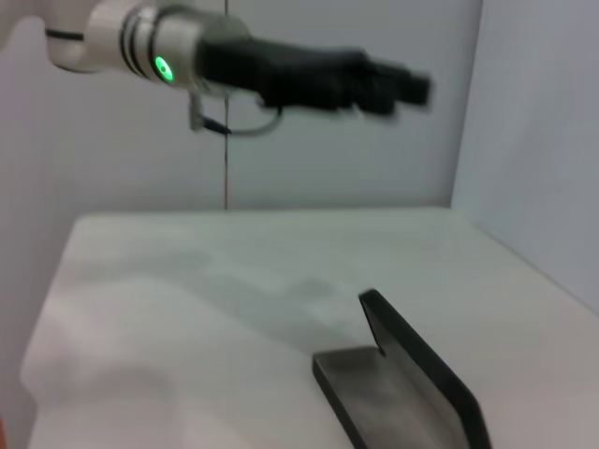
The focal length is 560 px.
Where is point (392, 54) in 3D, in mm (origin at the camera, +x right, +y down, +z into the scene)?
(128, -253, 841)

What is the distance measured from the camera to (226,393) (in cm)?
46.9

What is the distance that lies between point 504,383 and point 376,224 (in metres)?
0.358

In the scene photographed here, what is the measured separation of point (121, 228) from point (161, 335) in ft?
0.829

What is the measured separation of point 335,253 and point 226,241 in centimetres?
14.4

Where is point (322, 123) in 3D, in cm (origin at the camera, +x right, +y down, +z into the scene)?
(2.5, -15.6, 86.0)

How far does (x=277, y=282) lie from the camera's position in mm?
651

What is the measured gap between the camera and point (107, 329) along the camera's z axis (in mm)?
539

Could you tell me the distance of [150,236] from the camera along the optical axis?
73.0cm

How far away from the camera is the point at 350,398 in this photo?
479 millimetres

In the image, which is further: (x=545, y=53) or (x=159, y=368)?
(x=545, y=53)

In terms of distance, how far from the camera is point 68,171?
801mm

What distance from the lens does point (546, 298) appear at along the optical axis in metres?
0.693

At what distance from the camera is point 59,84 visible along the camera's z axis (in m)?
0.754

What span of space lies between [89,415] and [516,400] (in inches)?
14.27

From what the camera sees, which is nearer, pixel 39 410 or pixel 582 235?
pixel 39 410
